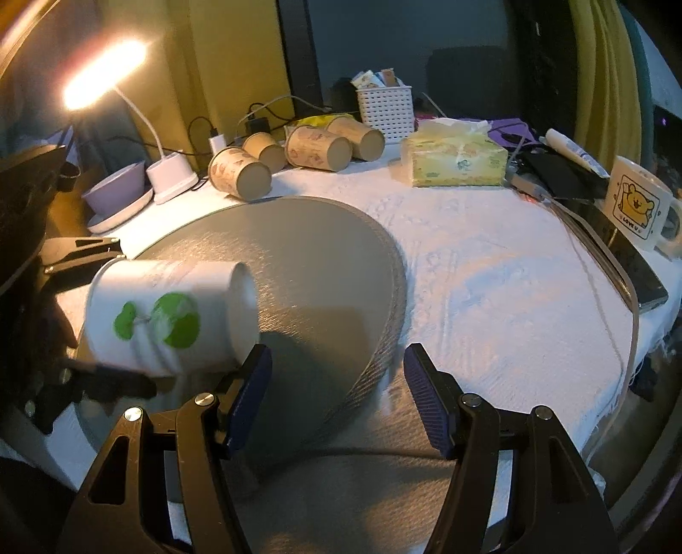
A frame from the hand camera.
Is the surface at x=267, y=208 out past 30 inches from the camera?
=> no
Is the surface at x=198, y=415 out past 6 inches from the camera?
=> no
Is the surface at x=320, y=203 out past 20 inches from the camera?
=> no
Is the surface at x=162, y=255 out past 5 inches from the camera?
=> yes
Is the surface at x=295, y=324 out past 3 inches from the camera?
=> yes
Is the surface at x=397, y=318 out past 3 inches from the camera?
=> yes
